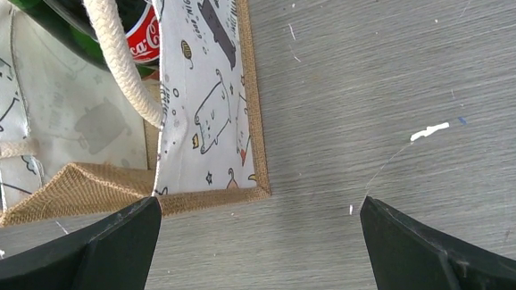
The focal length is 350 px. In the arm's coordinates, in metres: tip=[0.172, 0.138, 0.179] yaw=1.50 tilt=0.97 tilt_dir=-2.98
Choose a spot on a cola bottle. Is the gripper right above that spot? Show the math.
Cola bottle: at (141, 40)
Where the gripper would land: (325, 194)
Offset right in the image: about -0.092 m
Offset up in the image: about 0.101 m
Image right, in the arm's axes = (cos(yaw), sin(yaw)) = (cos(1.50), sin(1.50)) = (0.071, 0.997)
Image up, in the arm's axes = (-sin(yaw), cos(yaw)) = (-0.997, 0.071)
Move = offset right * image right + offset up * image up = -0.092 * (0.071, 0.997) + 0.101 * (-0.997, 0.071) = (-0.107, -0.085) m
New position = tip + move = (0.172, 0.138) + (-0.107, -0.085) = (0.065, 0.053) m
Length of the move = sqrt((-0.107)^2 + (-0.085)^2) = 0.137 m
Lined up (within 0.02 m)? 0.137 >= 0.02, so no
